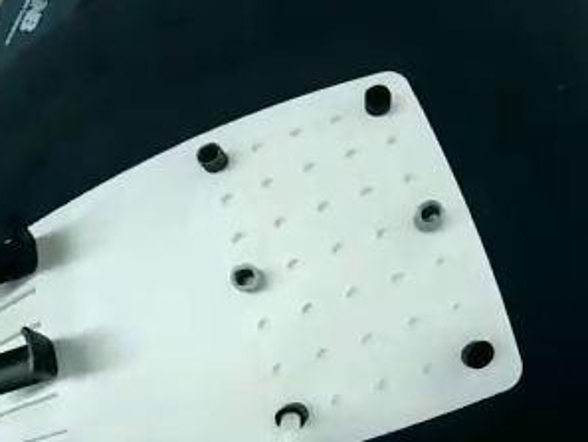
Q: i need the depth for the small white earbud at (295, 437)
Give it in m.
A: 0.158
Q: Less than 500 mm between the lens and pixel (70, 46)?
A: Yep
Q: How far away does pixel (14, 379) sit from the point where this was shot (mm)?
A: 166
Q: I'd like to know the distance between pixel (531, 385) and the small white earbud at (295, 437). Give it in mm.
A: 108
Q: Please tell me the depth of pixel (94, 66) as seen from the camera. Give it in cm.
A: 25.1
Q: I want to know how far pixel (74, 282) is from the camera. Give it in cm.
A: 19.6
